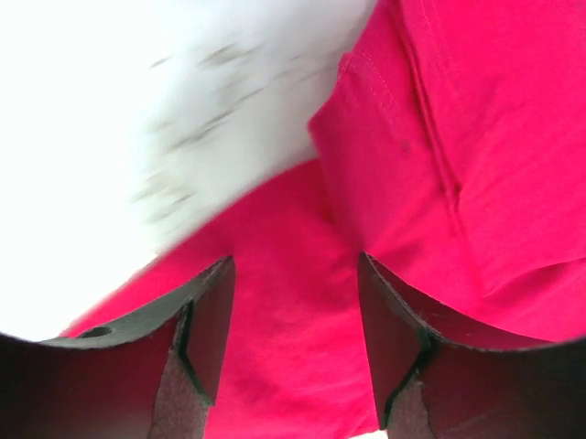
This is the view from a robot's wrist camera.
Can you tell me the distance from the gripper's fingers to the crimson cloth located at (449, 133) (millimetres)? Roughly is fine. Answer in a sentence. It's 95 millimeters.
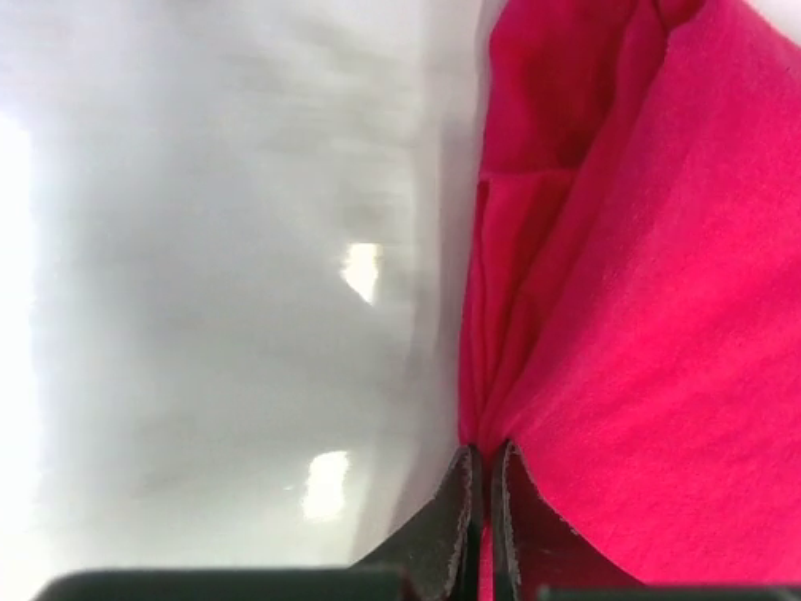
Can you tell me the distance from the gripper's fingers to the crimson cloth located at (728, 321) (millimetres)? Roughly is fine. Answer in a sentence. It's 84 millimeters.
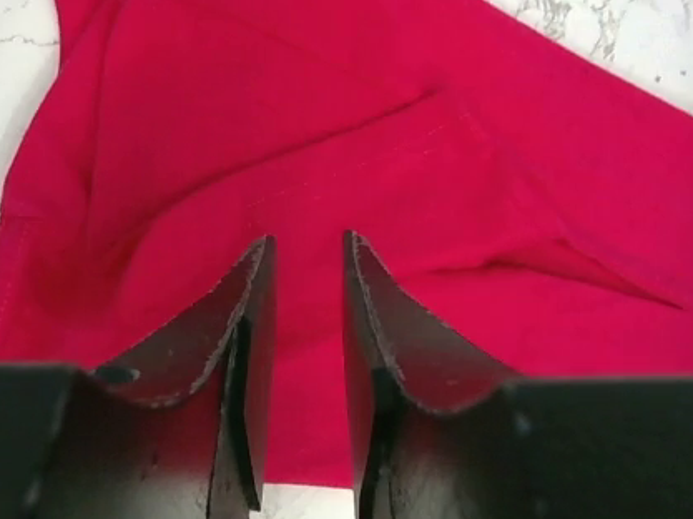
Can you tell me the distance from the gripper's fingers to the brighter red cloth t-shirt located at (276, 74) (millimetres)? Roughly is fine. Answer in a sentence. It's 129 millimeters.
